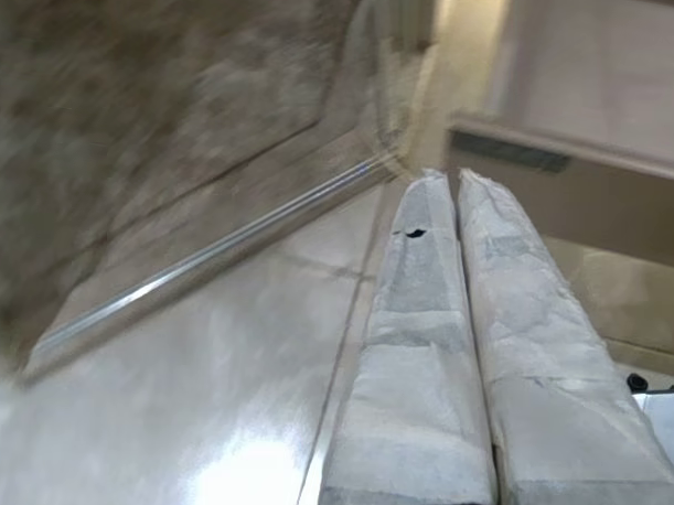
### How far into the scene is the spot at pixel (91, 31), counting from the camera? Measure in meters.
1.069

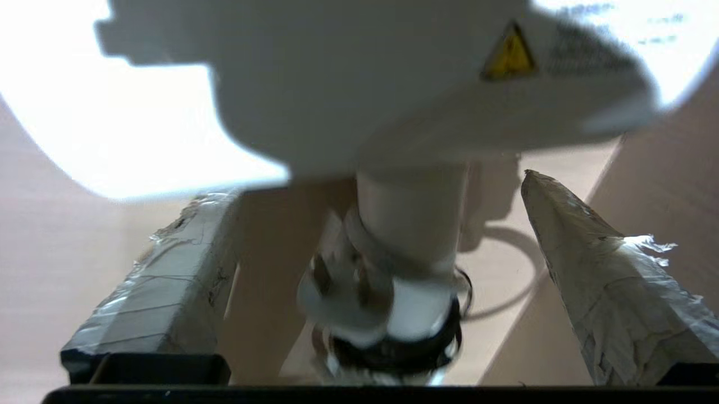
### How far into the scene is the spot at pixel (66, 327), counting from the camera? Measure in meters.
0.439

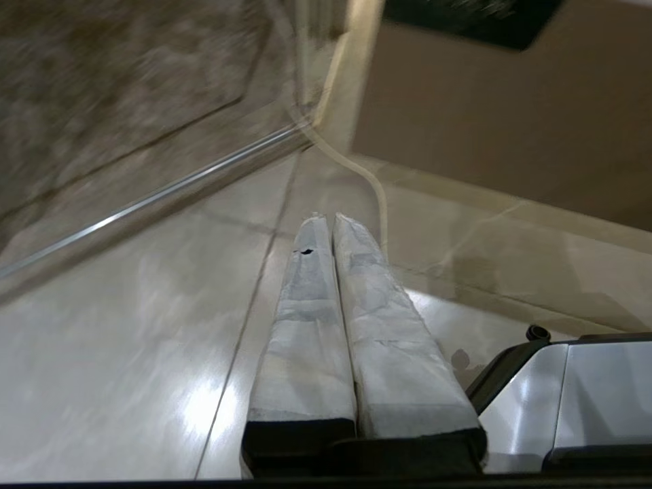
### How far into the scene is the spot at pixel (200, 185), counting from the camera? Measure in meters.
0.651

